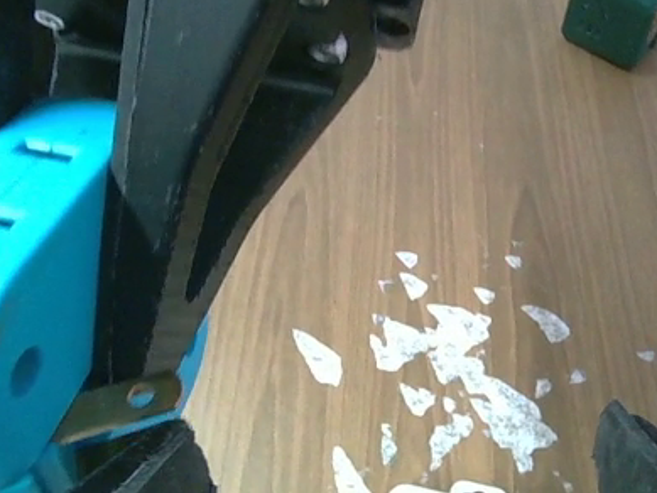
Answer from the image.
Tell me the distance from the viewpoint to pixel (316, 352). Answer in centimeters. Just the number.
34.1
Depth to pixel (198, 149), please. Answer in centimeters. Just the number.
8.6
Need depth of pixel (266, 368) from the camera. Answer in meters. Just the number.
0.338
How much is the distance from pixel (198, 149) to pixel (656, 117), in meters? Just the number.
0.396
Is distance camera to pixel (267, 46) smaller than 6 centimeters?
no
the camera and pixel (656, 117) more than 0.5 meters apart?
no
